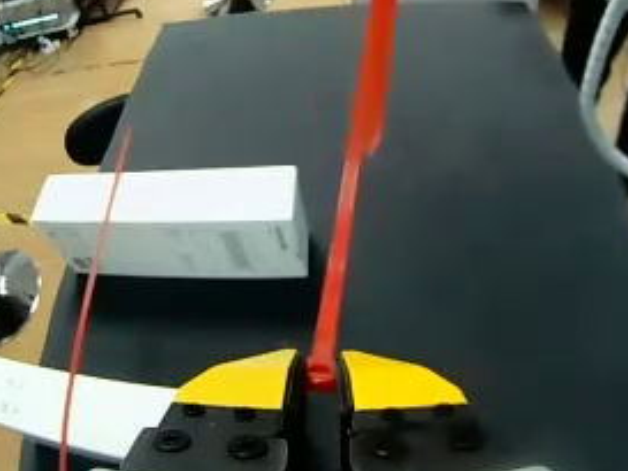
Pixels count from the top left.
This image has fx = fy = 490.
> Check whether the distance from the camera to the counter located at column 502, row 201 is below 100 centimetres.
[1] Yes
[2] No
1
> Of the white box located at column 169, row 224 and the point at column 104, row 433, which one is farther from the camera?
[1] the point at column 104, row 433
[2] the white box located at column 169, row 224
2
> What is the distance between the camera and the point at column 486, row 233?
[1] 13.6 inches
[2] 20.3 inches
2
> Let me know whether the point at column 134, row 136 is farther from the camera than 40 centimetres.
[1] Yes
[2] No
1
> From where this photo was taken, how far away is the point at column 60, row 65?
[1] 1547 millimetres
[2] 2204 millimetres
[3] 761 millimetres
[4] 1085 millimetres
2
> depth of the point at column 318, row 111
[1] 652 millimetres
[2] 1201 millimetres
1
